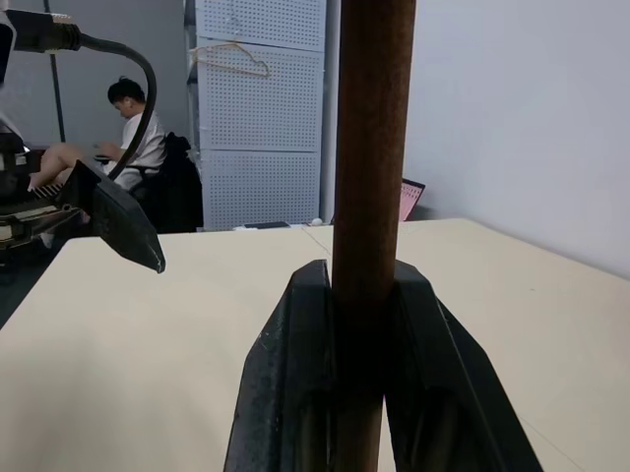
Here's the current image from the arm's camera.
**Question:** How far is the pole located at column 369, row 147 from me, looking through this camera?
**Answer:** 6.7 cm

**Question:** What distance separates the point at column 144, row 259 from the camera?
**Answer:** 16.3 cm

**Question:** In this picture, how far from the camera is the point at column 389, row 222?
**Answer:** 7.1 cm

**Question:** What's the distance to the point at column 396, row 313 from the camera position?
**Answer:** 7.2 cm

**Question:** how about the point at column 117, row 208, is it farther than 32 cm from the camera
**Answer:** No

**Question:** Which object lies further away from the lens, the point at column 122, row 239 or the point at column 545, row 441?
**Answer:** The point at column 545, row 441

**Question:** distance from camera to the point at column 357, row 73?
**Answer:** 6.5 cm

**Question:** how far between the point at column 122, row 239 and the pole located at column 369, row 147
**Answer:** 14.3 cm

